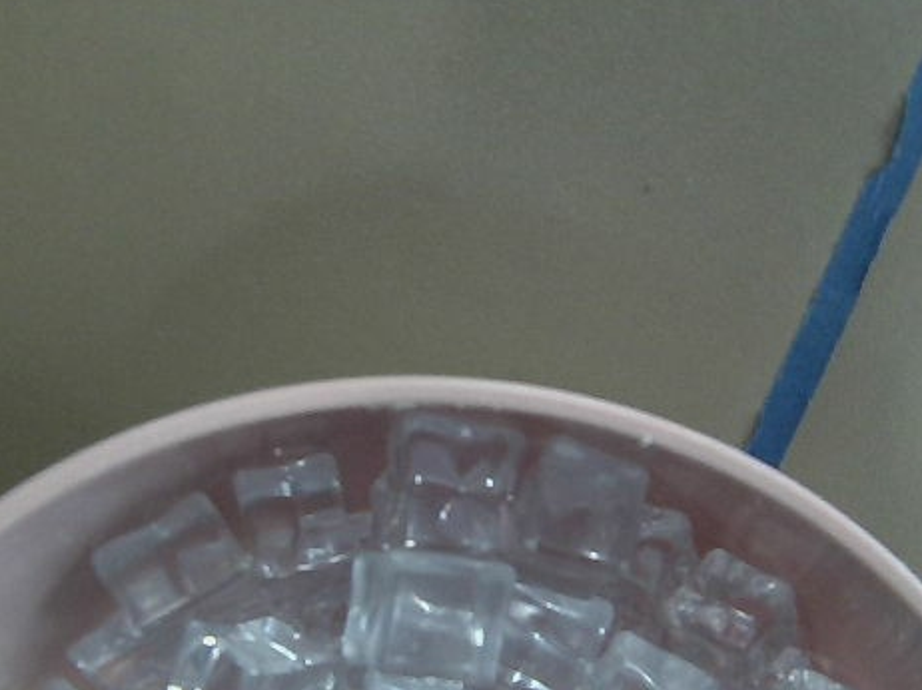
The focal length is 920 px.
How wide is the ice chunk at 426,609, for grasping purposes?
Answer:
3 centimetres
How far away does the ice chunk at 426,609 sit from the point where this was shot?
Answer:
16 centimetres
